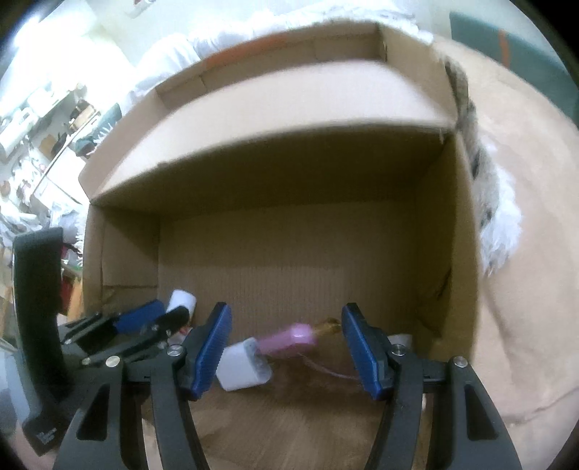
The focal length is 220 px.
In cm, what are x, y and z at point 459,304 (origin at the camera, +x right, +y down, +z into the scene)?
(7.7, 2.4, 7.6)

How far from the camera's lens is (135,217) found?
0.21m

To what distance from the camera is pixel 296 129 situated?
0.09m

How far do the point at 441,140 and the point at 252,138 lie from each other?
0.292 ft

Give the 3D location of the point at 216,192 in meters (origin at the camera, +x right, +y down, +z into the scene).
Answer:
(-0.054, -0.044, 0.161)

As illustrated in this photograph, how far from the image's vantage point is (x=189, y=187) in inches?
5.74

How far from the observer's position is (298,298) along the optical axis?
0.19 metres

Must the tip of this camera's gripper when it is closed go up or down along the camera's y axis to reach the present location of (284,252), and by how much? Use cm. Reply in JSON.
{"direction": "up", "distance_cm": 3.5}

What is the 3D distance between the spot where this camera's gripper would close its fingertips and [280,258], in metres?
0.07

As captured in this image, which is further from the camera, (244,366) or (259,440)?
(244,366)

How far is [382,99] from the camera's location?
91 mm

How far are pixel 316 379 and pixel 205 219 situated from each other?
0.19 m

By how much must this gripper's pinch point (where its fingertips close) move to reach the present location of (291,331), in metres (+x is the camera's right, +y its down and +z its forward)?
(0.001, 0.020, 0.020)

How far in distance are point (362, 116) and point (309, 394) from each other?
0.663ft

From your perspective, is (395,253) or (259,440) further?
(395,253)

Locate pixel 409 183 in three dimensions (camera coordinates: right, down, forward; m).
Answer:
(0.081, -0.045, 0.128)

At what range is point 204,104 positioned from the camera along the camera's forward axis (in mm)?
174

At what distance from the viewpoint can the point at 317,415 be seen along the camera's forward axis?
0.14 metres

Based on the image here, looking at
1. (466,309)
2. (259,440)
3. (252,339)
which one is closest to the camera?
(466,309)

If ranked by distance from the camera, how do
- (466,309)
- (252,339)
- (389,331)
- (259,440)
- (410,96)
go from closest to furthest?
(466,309) → (410,96) → (259,440) → (389,331) → (252,339)

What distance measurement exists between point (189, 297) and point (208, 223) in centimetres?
7.9

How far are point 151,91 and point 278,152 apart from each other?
0.862 feet

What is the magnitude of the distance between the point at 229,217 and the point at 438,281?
7.43 inches

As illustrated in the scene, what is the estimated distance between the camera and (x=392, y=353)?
2.77 inches

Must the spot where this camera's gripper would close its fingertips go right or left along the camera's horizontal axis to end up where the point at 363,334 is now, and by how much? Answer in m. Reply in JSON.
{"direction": "right", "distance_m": 0.030}

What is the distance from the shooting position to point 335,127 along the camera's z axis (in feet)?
0.28

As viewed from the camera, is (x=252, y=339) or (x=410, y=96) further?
(x=252, y=339)
